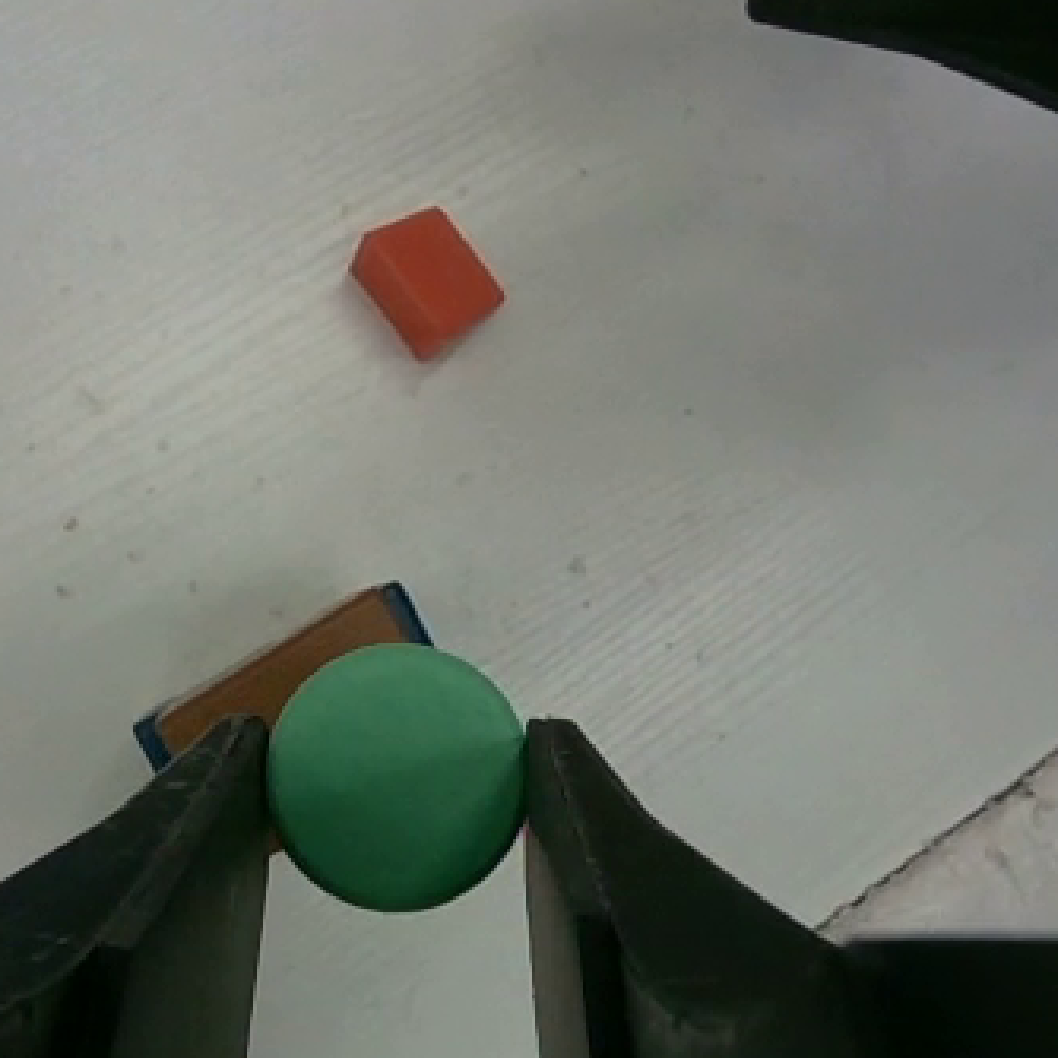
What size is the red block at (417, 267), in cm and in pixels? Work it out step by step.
Real size ≈ 3.0 cm
Opposite edges: (384, 225), (466, 330)
Size in the image = √((466 − 384)² + (330 − 225)²) = 133 px
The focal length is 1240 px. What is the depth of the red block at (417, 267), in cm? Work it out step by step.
Depth = focal length × real size ÷ size in the image = 1240 × 3.0 ÷ 133 = 28.0 cm
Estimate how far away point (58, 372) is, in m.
0.286
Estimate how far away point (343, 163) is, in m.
0.301
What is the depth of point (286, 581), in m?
0.295
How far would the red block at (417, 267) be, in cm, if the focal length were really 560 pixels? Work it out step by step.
Depth = focal length × real size ÷ size in the image = 560 × 3.0 ÷ 133 = 12.6 cm
